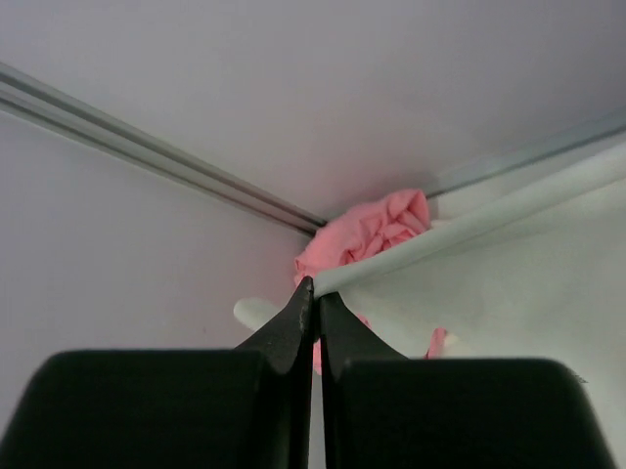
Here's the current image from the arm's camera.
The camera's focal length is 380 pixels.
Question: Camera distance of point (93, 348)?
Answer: 36.8 centimetres

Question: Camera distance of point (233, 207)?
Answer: 56.9 centimetres

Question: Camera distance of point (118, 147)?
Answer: 43.3 centimetres

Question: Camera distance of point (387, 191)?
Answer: 60.2 centimetres

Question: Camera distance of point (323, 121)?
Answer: 44.2 centimetres

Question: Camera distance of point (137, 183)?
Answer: 45.4 centimetres

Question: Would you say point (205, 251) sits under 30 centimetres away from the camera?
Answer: nope

